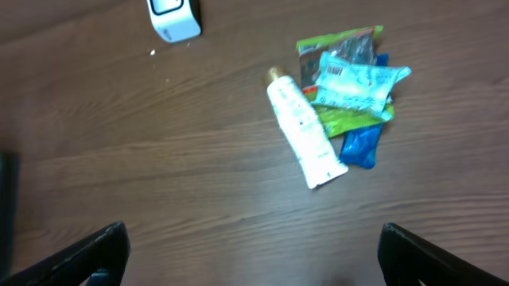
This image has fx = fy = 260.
Say whether the arm needs to shift left or right to align with the white tube. -> Right
what's the forward distance to the white tube from the fingertips along the tool axis -> Approximately 32.1 cm
Should the end effector go left or right so it's aligned with the green packet at 342,120? -> Right
Guess how far the green packet at 342,120 is from the lens. -> Approximately 41.5 cm
